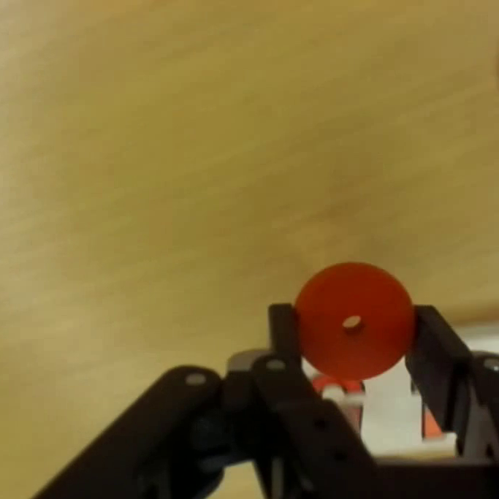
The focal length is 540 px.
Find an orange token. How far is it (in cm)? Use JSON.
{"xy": [353, 288], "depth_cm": 15.7}
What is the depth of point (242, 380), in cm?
12.8
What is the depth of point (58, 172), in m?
0.187
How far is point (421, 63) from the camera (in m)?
0.174
